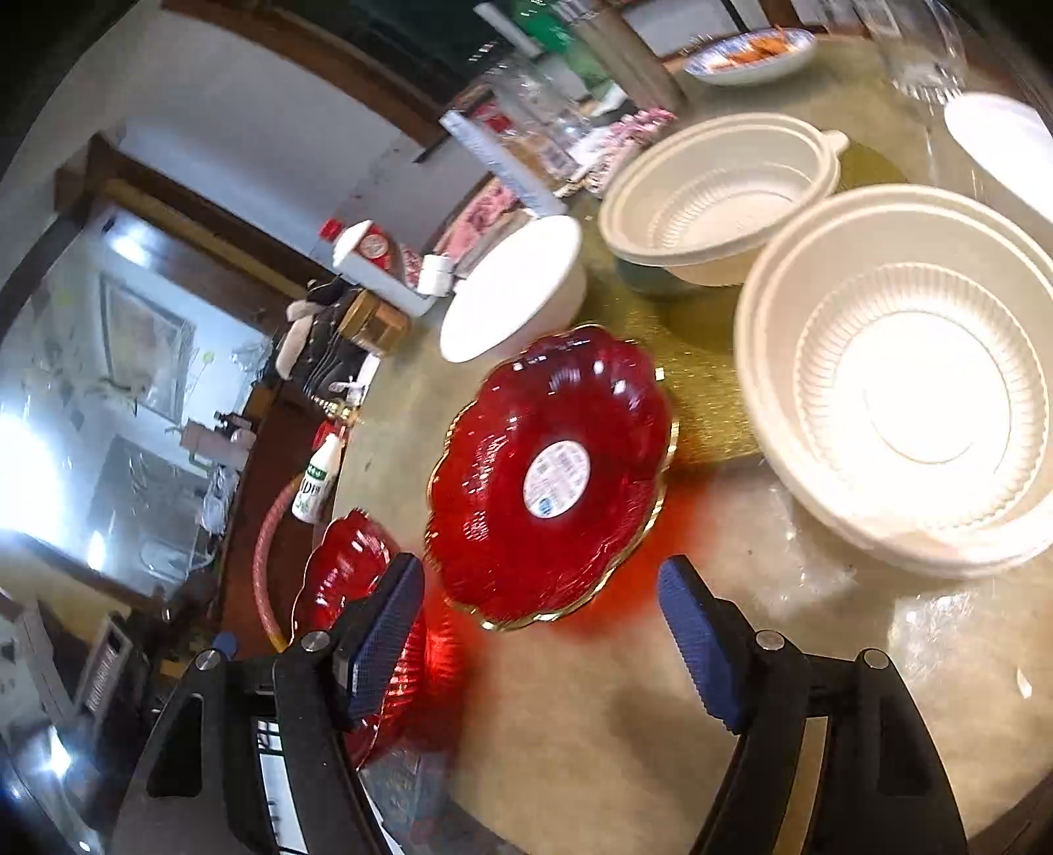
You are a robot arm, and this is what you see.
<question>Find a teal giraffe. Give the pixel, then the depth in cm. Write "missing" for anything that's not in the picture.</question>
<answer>missing</answer>
<question>Locate a round table and estimate the distance from the camera (cm). Write "missing" for anything that's not in the picture.</question>
<answer>(592, 709), 18.4 cm</answer>
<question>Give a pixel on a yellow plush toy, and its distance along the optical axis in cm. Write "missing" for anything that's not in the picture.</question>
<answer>missing</answer>
<question>Find the depth of the white sticker. In cm, please. Write "missing" for anything that's not in the picture.</question>
<answer>Roughly 22.0 cm from the viewpoint.</answer>
